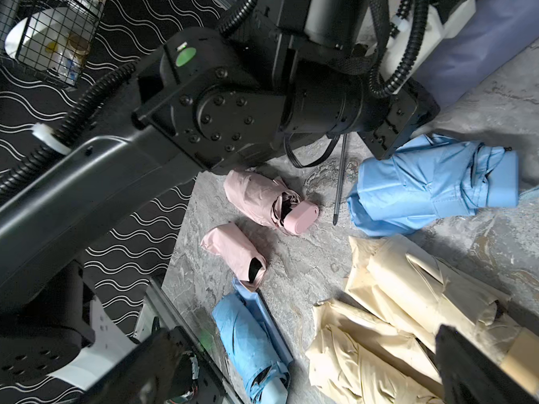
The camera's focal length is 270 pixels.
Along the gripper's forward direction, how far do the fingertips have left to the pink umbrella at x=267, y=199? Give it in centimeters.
29.9 cm
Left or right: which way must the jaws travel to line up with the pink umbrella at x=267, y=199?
Left
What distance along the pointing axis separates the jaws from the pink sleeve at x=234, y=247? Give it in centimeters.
29.5 cm
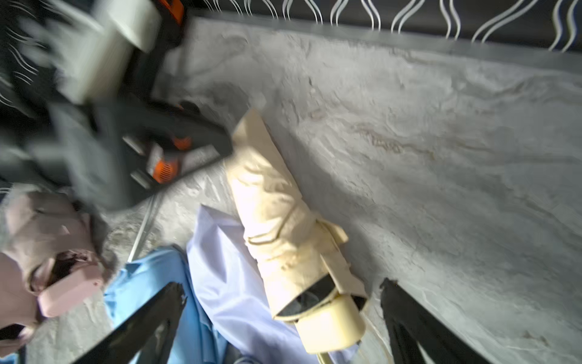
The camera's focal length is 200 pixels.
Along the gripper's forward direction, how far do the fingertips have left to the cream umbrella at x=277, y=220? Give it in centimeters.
6.2 cm
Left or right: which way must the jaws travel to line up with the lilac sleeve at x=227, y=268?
Left
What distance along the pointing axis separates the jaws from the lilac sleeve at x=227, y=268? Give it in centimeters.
6.1 cm
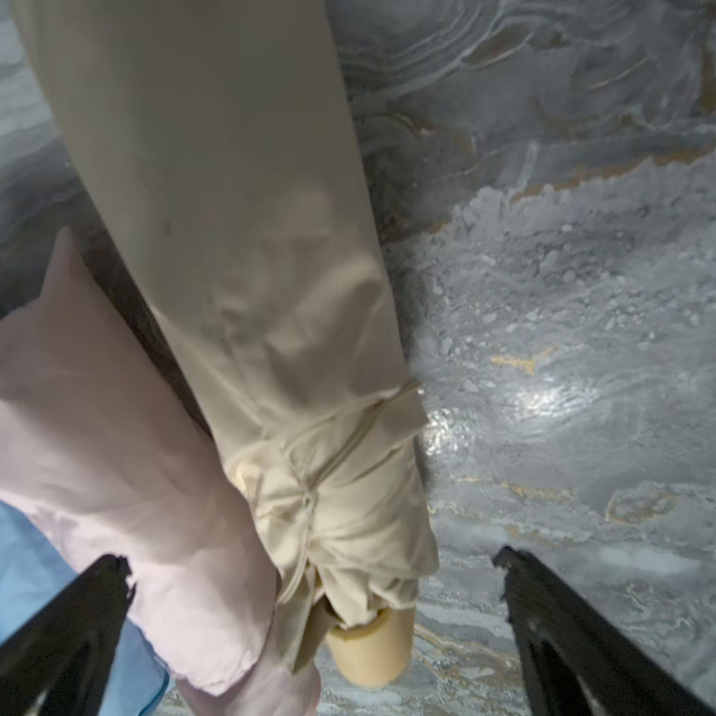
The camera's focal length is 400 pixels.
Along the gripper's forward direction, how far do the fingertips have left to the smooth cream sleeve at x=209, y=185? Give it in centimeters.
1.5 cm
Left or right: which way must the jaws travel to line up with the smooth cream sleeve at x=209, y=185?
Left
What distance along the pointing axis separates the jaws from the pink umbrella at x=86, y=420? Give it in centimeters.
3.6 cm
